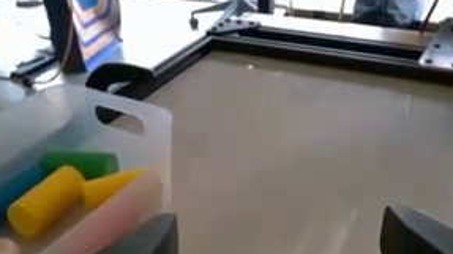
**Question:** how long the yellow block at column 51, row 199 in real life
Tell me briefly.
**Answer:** around 6.3cm

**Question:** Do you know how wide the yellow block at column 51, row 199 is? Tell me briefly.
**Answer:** About 2.9cm across.

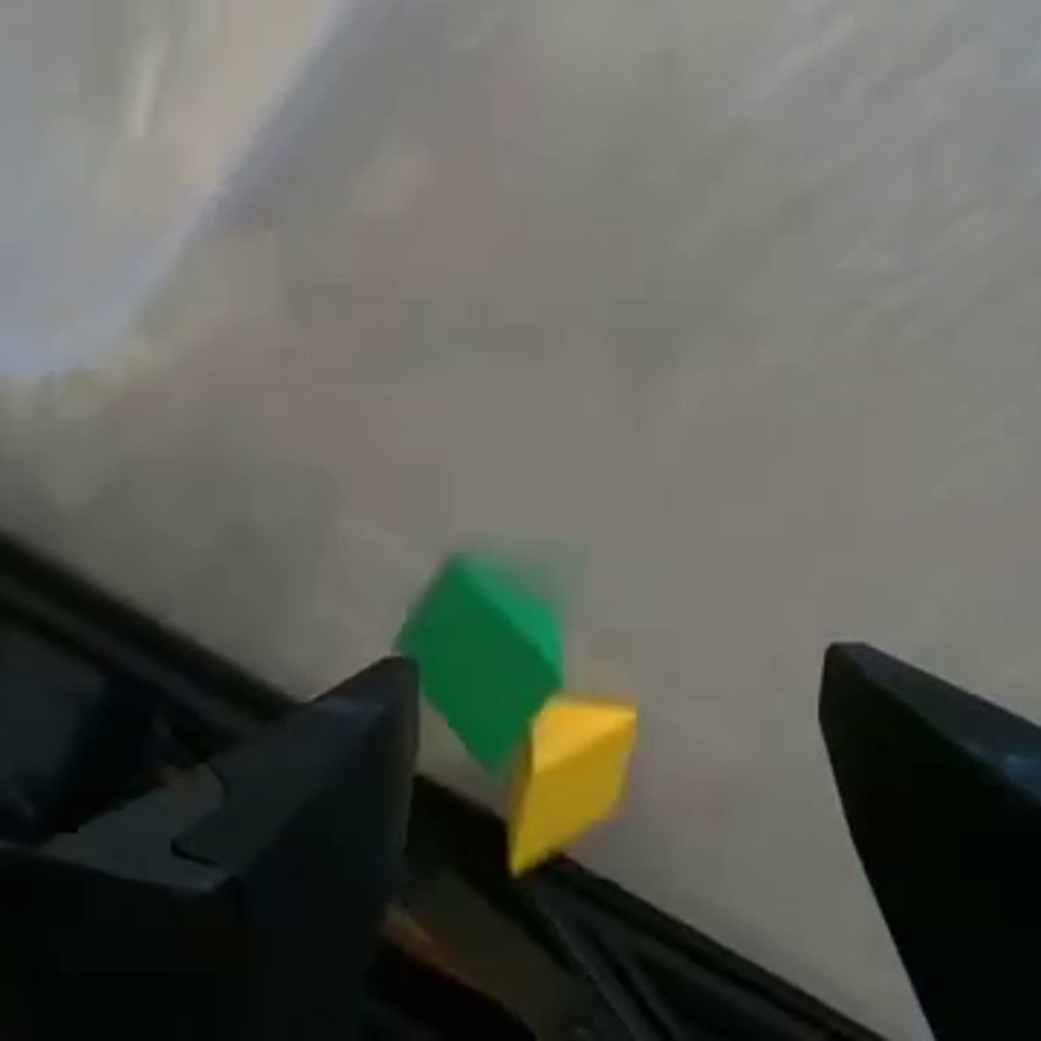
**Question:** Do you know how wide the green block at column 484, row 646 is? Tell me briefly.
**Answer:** About 3.7cm across.

